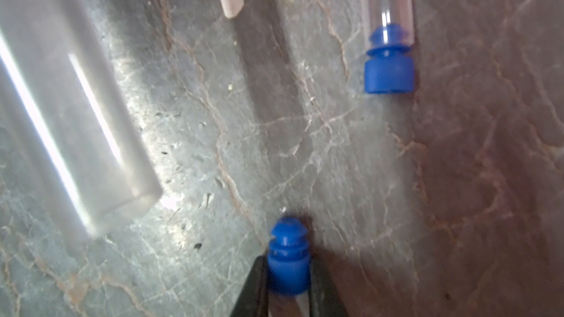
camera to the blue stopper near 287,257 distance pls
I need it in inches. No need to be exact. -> About 3 in.
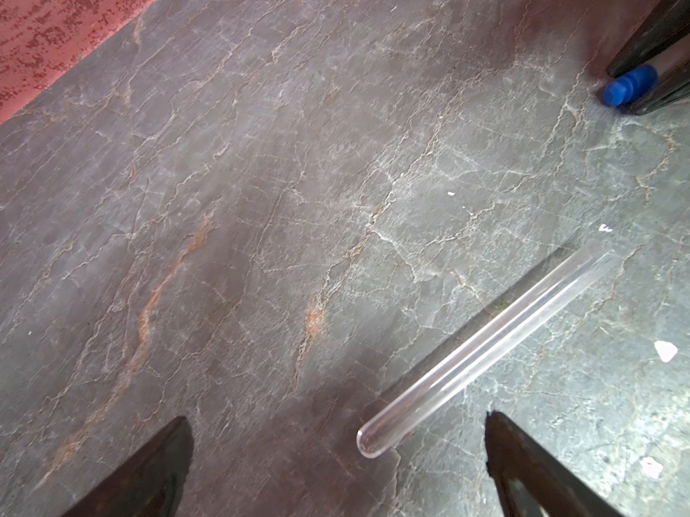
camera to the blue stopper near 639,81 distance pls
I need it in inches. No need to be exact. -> About 6 in.
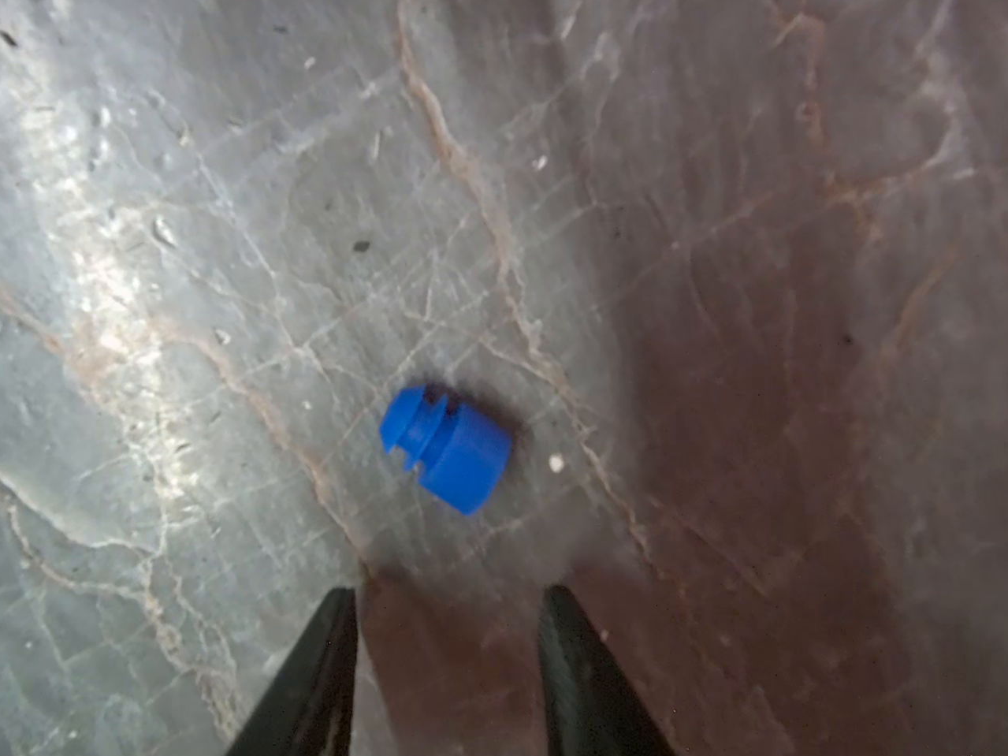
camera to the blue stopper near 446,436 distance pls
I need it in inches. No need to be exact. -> About 3 in.
